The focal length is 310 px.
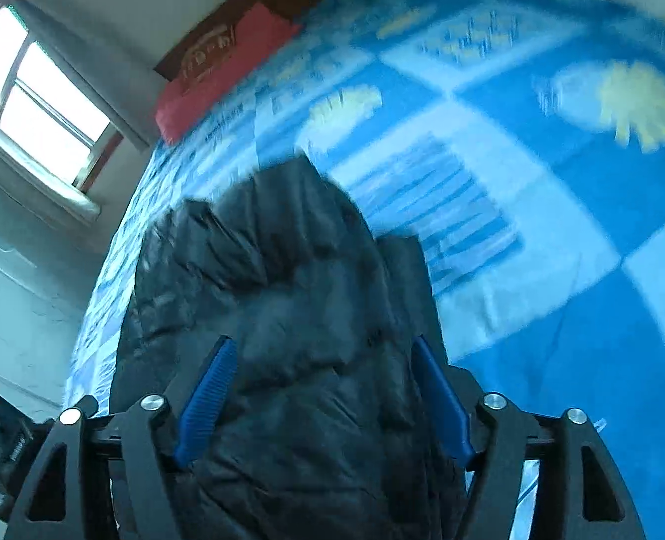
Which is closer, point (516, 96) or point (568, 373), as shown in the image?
point (568, 373)

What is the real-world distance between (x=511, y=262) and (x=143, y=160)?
6.919ft

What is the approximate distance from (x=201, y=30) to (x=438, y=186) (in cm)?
171.3

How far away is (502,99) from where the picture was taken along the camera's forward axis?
8.53 inches

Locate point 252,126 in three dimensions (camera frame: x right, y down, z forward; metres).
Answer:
(-0.157, -0.284, 0.546)

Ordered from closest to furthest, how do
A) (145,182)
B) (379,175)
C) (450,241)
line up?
1. (450,241)
2. (379,175)
3. (145,182)

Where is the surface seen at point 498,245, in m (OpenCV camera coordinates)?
(0.102, -0.014, 0.167)

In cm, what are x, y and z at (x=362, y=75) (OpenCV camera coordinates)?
(4.8, -29.5, 39.4)

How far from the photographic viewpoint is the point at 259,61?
0.999m

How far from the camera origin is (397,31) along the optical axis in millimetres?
435

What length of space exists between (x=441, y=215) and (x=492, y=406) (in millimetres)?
157

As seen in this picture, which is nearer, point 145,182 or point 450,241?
point 450,241

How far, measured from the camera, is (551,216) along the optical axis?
152 mm

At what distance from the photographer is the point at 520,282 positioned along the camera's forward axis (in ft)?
0.490

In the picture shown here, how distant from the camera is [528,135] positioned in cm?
18.5

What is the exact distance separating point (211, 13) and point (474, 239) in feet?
5.820

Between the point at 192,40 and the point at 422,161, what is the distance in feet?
5.549

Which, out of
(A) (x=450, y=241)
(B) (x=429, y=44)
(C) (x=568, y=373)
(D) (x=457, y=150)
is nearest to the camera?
(C) (x=568, y=373)

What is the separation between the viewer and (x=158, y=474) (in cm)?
4.5

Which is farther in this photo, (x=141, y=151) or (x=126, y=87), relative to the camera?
(x=141, y=151)

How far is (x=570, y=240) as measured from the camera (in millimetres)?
139

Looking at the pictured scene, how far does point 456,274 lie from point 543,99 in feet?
0.616

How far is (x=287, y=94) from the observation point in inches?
21.44
